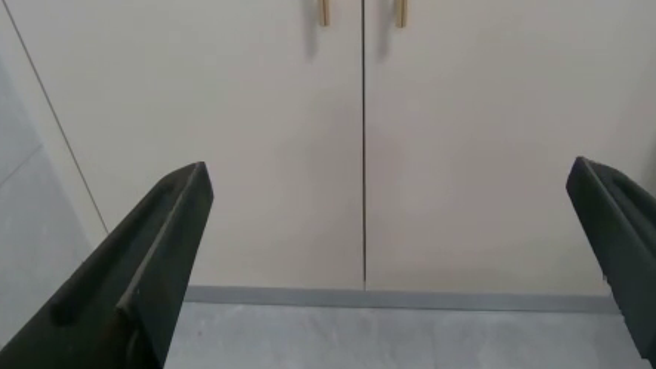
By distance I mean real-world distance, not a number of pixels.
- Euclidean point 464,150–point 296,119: 8.5 inches
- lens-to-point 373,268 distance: 30.0 inches
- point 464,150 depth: 24.2 inches
